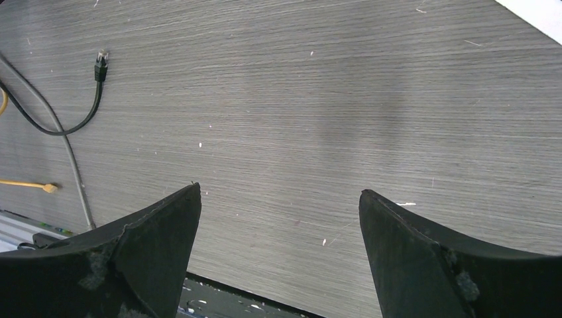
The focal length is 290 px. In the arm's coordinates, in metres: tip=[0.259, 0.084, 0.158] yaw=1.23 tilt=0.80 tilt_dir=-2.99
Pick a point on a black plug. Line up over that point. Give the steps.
Black plug: at (100, 69)
Going straight down, the gripper lands at: (345, 151)
Error right in the image ≈ -0.334 m
Error up in the image ≈ 0.090 m
Image right, in the arm's axes = (cos(yaw), sin(yaw)) = (cos(1.23), sin(1.23)) = (0.334, 0.942)
Image up, in the arm's axes = (-sin(yaw), cos(yaw)) = (-0.942, 0.334)
Move = error right · image right + error up · image up = -0.334 · (0.334, 0.942) + 0.090 · (-0.942, 0.334) = (-0.196, -0.285) m
Goal = tip + move = (0.259, 0.084) + (-0.196, -0.285) = (0.063, -0.201) m
Distance to move = √((-0.196)² + (-0.285)²) = 0.346 m
Lined up before the move (within 0.02 m)? 0.346 ≥ 0.02, so no
